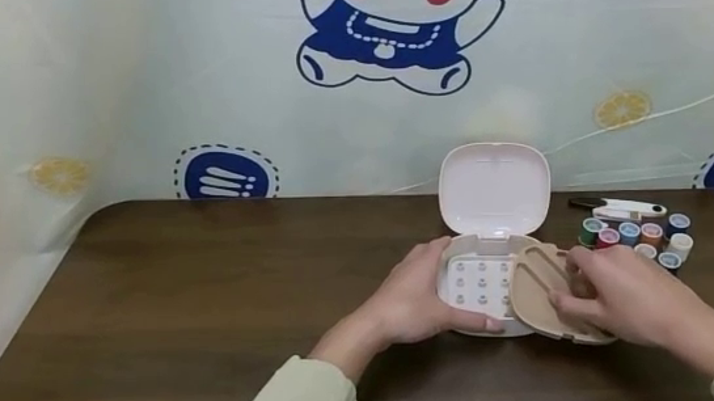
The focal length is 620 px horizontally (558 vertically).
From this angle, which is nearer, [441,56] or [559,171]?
[441,56]

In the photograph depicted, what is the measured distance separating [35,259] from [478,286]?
50.4 cm

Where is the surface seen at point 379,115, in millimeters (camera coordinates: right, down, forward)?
(26, -103, 676)

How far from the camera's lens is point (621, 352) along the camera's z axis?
57.0cm

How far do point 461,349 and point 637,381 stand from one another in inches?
6.55

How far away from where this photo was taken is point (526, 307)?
56.2 cm

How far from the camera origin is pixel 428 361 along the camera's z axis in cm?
59.9

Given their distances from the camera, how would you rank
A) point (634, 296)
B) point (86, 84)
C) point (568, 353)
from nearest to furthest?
point (634, 296) → point (568, 353) → point (86, 84)

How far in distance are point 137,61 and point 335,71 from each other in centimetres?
19.4

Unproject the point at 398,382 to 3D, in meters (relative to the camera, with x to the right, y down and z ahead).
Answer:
(0.040, 0.186, 0.579)

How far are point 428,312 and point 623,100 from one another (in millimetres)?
333

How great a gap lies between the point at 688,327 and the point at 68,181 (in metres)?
0.633

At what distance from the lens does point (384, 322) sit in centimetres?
50.8

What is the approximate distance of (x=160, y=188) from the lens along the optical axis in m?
0.813

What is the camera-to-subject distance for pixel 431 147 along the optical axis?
70.1cm

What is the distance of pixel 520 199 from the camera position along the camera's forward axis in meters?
0.639

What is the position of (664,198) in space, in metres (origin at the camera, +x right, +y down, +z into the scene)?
(0.398, -0.001, 0.750)

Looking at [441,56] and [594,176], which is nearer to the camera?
[441,56]

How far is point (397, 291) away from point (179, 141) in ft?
1.190

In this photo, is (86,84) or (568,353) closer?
(568,353)

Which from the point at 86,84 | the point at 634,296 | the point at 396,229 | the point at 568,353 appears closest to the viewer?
the point at 634,296

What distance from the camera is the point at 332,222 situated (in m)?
0.765

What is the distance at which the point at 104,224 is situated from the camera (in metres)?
0.840
